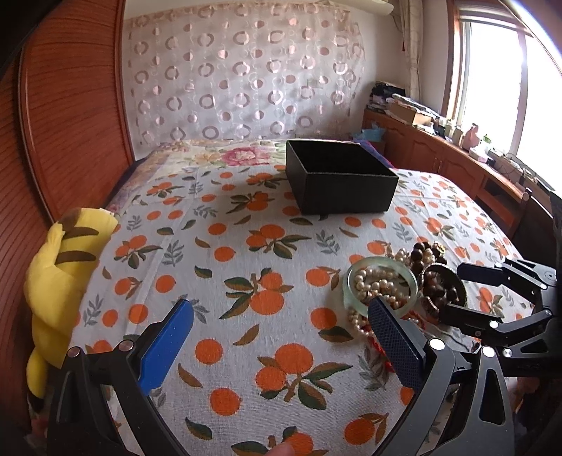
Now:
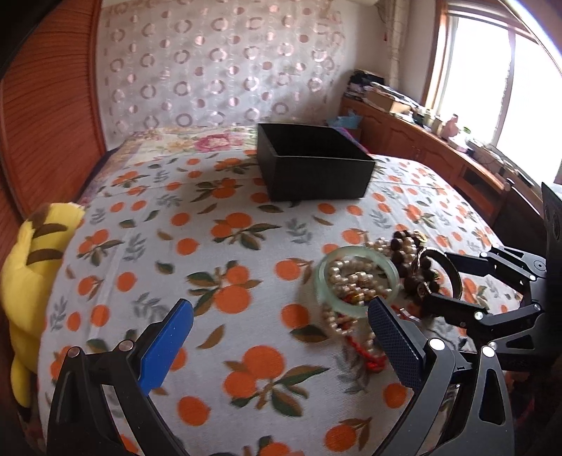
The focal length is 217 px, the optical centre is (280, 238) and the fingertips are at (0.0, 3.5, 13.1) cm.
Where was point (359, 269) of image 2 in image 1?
[382, 277]
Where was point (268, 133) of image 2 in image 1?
[297, 151]
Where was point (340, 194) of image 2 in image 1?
[366, 208]
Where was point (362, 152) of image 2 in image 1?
[386, 168]
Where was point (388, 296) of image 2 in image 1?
[407, 303]
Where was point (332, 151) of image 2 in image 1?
[358, 168]
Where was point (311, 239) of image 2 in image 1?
[338, 249]
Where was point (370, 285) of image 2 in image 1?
[392, 292]
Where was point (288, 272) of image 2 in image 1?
[317, 279]
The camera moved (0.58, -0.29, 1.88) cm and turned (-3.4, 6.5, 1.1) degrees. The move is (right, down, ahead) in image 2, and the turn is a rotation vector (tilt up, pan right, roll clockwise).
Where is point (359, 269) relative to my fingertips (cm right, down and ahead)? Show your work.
Match in image 1: (382, 277)
Lens distortion: small
With the camera's turn undone = (382, 277) rotated by (3.4, -6.5, -1.1) degrees = (353, 261)
Shift in y = 261 - 269 = -8 px, too small to triangulate
Estimated depth ≈ 18.5 cm
Right of the camera ≈ 7.1 cm
Down from the camera ≈ 2.8 cm
From the fingertips = (right, down, depth) - fingertips = (7.1, 2.8, 18.5) - (0.0, 3.5, 13.1) = (7.1, -0.7, 5.4) cm
Would closing now pinch that exact spot? no
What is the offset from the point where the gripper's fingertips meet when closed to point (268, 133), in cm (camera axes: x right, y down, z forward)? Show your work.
Match in image 1: (297, 151)
Lens distortion: small
With the camera's turn undone = (297, 151) rotated by (3.4, -6.5, -1.1) degrees = (271, 136)
Shift in x = 271 - 268 = 3 px, too small to triangulate
Estimated depth ≈ 29.5 cm
Right of the camera ≈ -1.9 cm
Down from the camera ≈ -15.6 cm
From the fingertips = (right, down, depth) - fingertips = (-1.9, -15.6, 29.5) - (0.0, 3.5, 13.1) = (-1.9, -19.1, 16.4) cm
Would closing now pinch that exact spot? no
